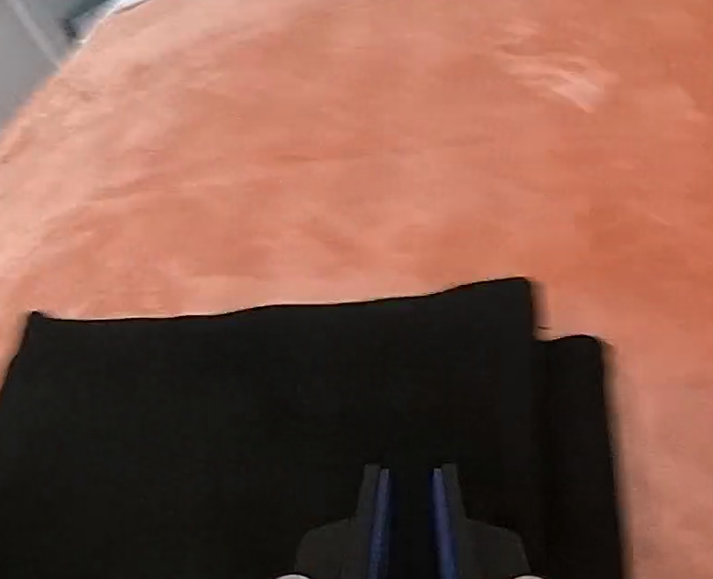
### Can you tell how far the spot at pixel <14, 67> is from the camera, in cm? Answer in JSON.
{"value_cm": 147.0}

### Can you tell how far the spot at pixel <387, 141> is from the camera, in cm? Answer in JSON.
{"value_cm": 36.1}

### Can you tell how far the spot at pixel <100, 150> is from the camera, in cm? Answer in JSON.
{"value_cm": 54.9}

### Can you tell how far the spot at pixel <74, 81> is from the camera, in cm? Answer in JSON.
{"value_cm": 80.4}

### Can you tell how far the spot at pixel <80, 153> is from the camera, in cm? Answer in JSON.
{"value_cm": 57.1}

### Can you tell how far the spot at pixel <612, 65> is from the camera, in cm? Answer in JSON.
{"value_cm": 34.2}

